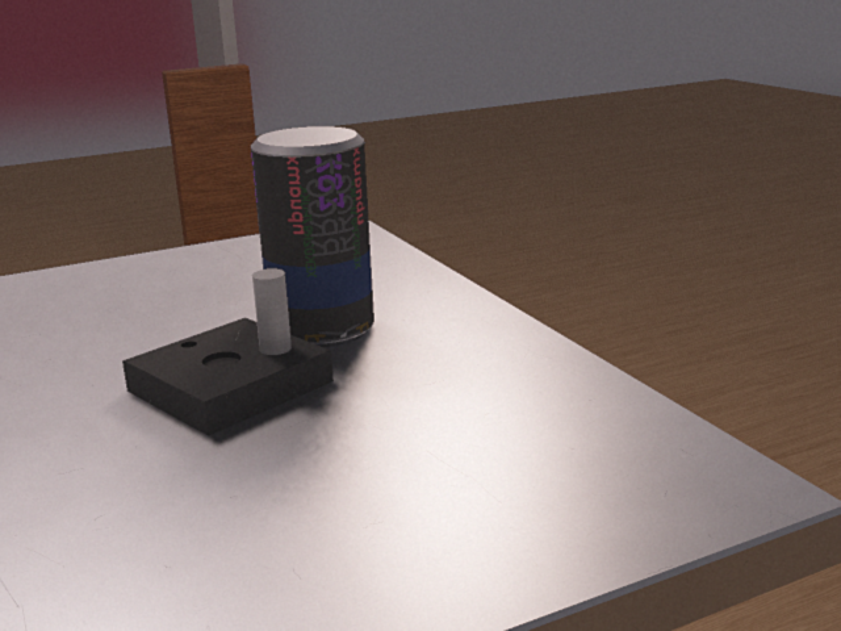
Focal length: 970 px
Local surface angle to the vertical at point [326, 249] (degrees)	0 deg
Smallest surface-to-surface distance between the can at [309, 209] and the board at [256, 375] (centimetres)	1.3 cm
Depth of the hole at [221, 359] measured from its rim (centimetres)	0.4 cm
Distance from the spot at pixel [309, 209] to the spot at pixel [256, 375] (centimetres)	10.3 cm
